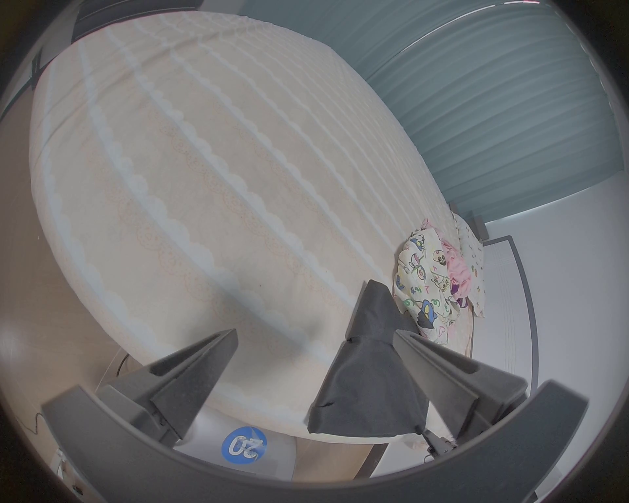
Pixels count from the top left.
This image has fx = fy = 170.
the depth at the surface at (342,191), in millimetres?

256

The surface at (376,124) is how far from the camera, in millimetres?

495

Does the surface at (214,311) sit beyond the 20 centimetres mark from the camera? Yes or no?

No

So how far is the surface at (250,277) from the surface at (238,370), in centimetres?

8.0

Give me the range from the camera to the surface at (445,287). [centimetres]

33.1

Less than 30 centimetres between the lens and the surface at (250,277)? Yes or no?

Yes

